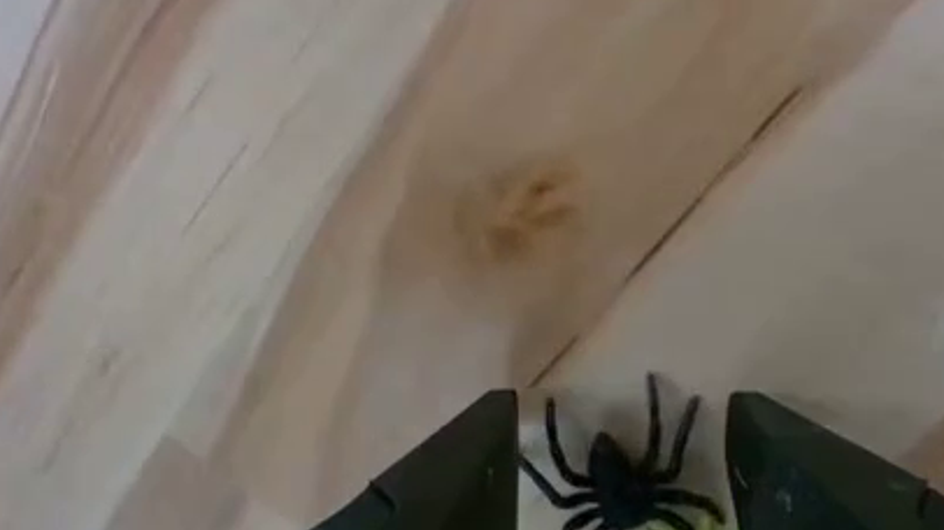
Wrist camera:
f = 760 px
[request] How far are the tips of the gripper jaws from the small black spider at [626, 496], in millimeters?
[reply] 12 millimeters in a straight line.
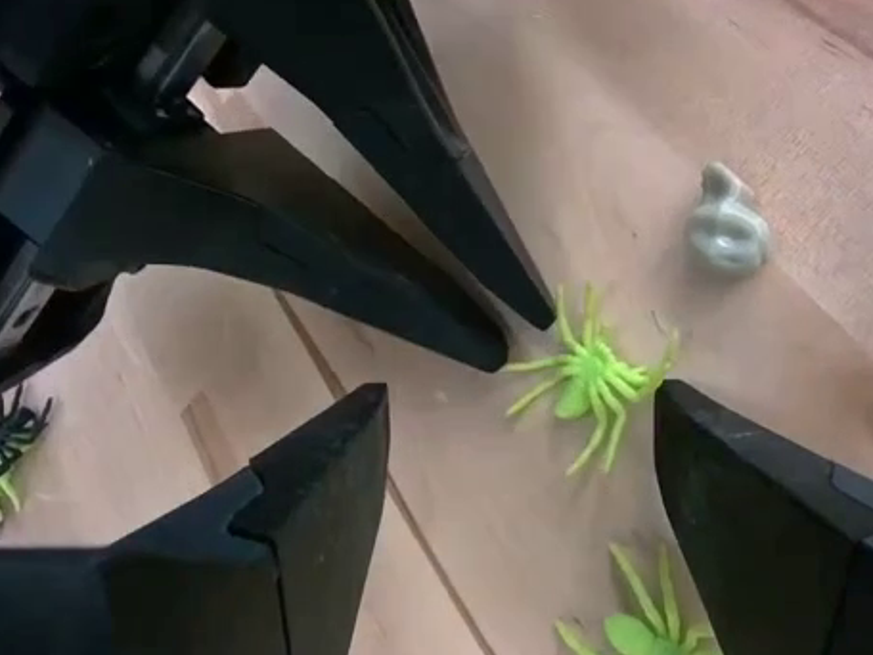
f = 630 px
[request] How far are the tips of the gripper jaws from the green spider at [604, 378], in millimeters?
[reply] 16 millimeters in a straight line.
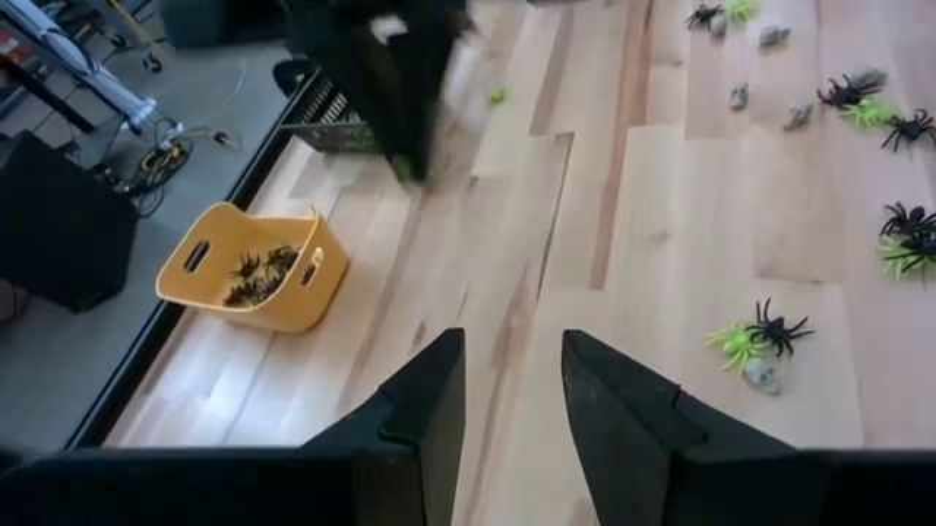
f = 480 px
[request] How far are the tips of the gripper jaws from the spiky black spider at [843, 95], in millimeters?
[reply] 356 millimeters in a straight line.
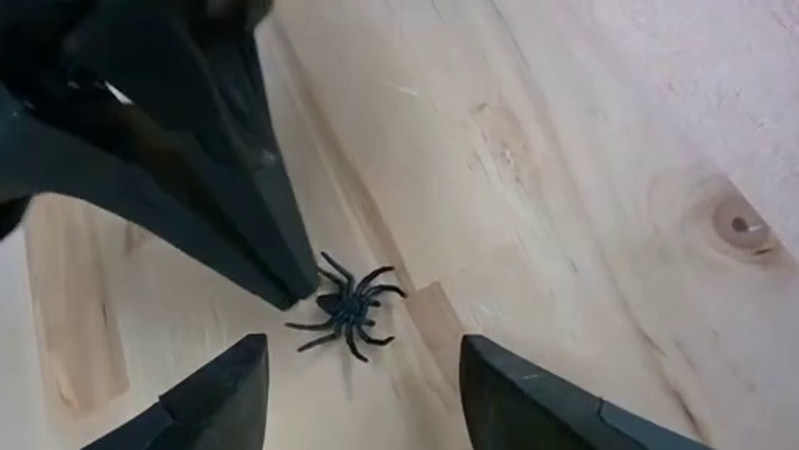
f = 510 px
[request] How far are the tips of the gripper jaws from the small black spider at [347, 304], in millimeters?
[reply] 35 millimeters in a straight line.
